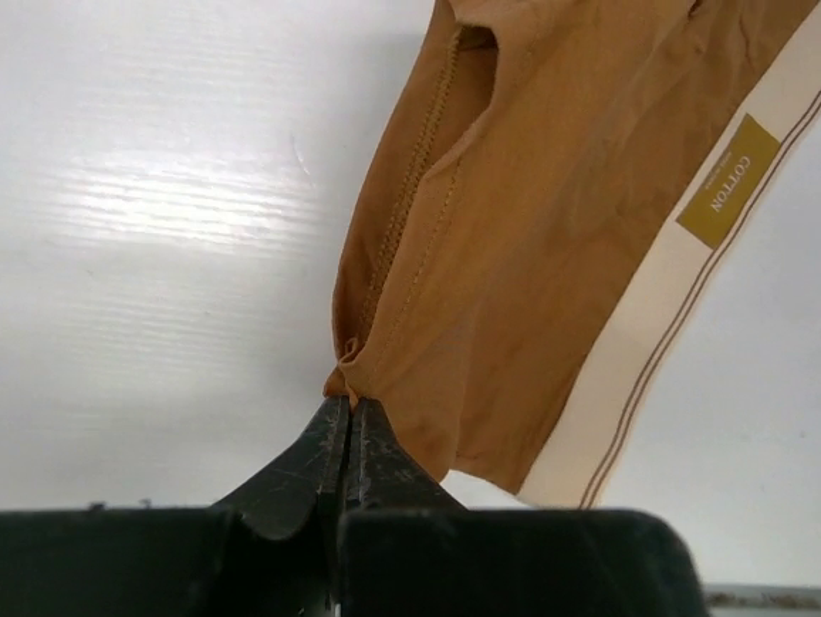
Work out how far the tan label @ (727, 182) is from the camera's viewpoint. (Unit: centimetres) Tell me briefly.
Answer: The tan label @ (727, 182) is at a depth of 24.6 centimetres.
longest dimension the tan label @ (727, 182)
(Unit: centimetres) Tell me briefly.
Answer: The estimate for the length of the tan label @ (727, 182) is 5.5 centimetres.
